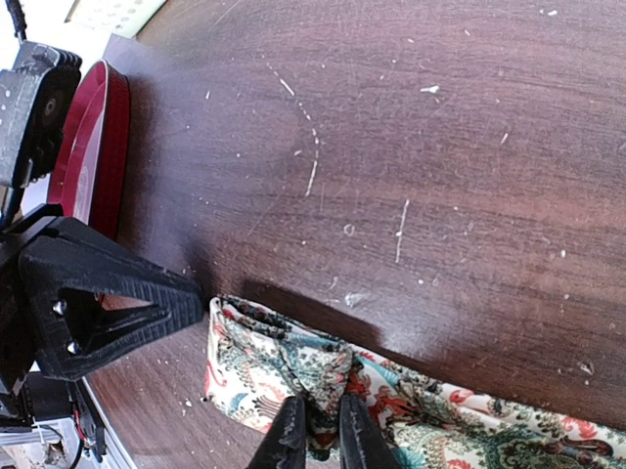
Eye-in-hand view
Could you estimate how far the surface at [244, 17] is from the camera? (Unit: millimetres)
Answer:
Estimated at 153 millimetres.
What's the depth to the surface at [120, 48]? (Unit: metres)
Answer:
Its depth is about 0.305 metres.
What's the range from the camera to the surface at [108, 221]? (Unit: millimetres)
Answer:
Approximately 213 millimetres.
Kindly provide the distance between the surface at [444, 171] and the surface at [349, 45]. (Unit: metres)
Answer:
The distance is about 0.062 metres.
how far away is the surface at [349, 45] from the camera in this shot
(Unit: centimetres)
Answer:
Depth: 11.0 centimetres.
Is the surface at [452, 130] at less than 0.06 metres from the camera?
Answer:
no
